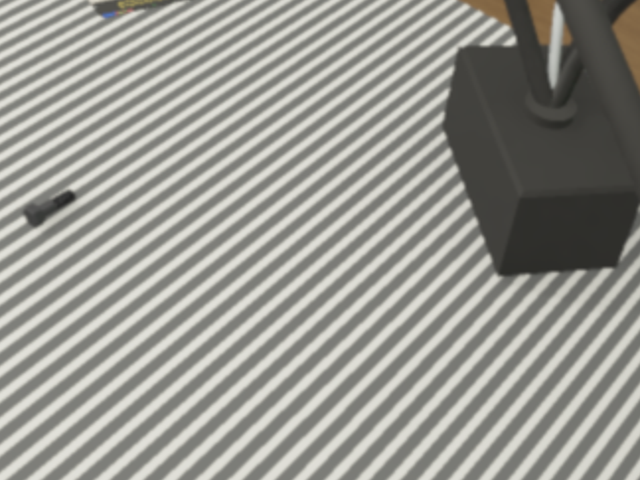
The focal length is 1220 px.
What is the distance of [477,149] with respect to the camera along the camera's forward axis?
560mm

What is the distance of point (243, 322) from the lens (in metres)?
0.514

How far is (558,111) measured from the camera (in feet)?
1.772

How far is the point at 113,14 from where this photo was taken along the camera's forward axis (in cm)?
65.4

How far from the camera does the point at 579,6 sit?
0.284m

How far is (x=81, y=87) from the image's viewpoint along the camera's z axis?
611 mm

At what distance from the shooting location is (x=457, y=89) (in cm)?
58.4

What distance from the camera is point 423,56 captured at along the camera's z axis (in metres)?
0.657
